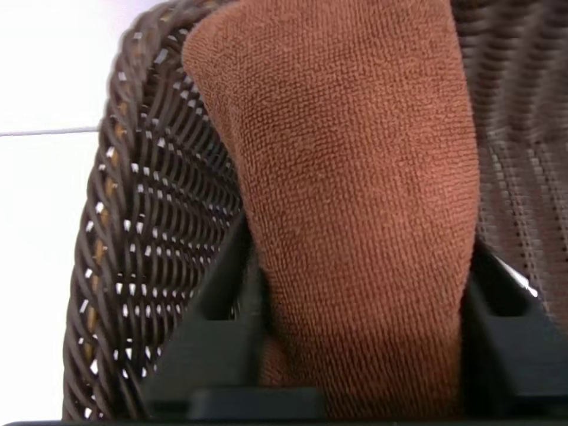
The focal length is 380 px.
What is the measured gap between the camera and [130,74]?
0.520 feet

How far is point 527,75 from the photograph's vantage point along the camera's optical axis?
0.179 metres

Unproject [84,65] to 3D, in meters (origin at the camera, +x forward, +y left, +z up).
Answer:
(0.226, 0.114, 0.085)

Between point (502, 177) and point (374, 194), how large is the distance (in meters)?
0.176

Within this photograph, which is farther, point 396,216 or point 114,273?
point 114,273

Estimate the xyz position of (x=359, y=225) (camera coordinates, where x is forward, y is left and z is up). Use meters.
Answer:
(0.077, -0.015, -0.002)

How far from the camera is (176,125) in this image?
173mm

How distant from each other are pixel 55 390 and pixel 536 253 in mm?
288

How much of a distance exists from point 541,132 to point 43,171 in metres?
0.338

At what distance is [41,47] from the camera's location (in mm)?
215

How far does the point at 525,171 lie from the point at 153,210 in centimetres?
20.1

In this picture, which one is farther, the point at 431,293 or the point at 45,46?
the point at 45,46

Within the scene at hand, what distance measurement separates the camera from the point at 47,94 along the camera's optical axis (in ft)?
0.840

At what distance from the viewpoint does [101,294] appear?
136 mm

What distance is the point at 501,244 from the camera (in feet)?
0.659

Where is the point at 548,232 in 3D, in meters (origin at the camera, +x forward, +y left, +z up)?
(0.198, -0.145, -0.011)

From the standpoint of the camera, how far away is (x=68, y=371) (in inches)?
5.16

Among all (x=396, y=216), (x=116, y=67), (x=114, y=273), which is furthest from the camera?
(x=116, y=67)

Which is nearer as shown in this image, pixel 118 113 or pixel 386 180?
pixel 386 180

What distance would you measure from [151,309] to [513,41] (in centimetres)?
19.3

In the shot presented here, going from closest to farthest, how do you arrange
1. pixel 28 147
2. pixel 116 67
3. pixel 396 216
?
pixel 396 216 < pixel 116 67 < pixel 28 147

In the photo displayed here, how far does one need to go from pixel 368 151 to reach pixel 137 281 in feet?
0.359

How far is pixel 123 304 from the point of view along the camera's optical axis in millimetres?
142
